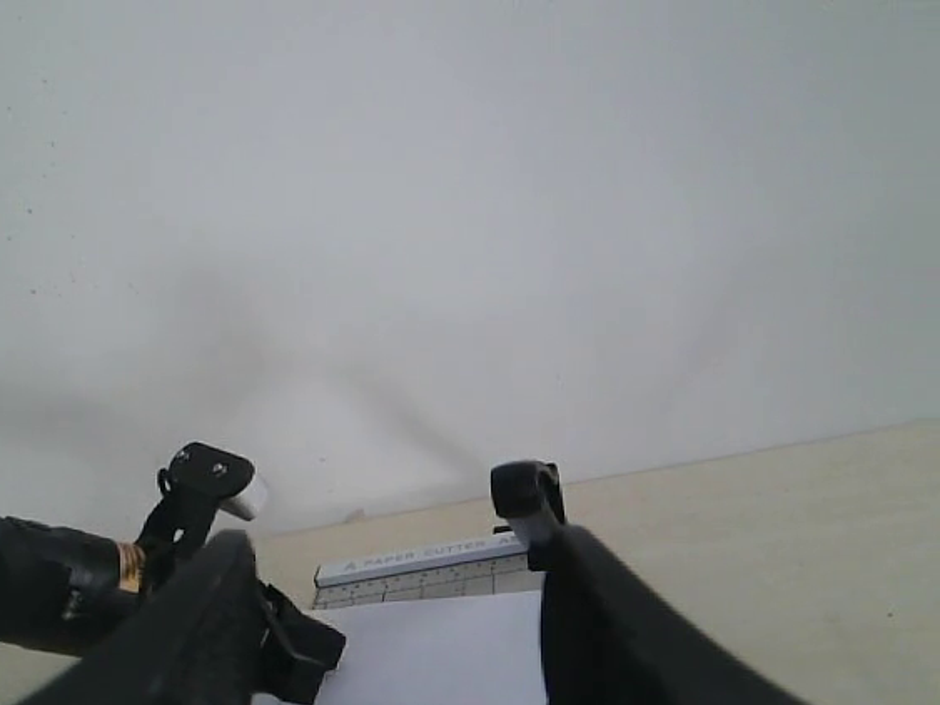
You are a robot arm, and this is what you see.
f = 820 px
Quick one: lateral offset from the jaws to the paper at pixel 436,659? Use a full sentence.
The side-to-side move that centers the gripper on the paper at pixel 436,659 is 2.4 cm right.
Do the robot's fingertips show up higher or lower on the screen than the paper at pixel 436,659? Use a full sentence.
The robot's fingertips are higher in the 2D image.
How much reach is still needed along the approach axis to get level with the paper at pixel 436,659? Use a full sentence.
The axial distance from the jaws to the paper at pixel 436,659 is 30.7 cm.
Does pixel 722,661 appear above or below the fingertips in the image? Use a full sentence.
Pixel 722,661 appears below the fingertips in the image.
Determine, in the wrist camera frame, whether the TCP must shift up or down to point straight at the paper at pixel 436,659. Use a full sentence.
Aiming the end effector at the paper at pixel 436,659 requires, in the camera image, a move down.
